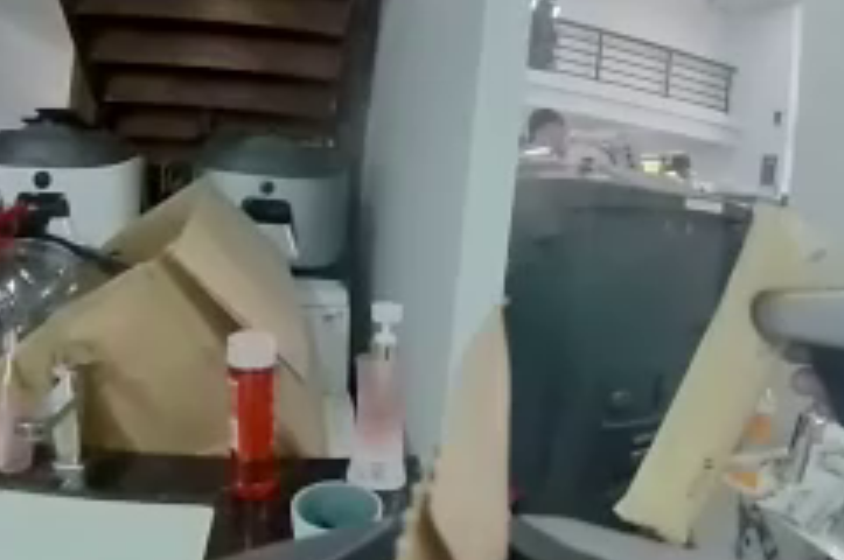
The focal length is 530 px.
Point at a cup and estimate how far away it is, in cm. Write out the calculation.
Position in the image: (341, 505)
Endpoints: (292, 515), (378, 496)
Apparent size = √((378 - 292)² + (515 - 496)²) = 88 px
Real size ≈ 8.4 cm
Depth = focal length × real size / apparent size = 530 × 8.4 / 88 = 50.6 cm
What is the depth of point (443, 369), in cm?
108.0
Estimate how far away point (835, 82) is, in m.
1.101
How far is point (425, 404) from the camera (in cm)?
121.0
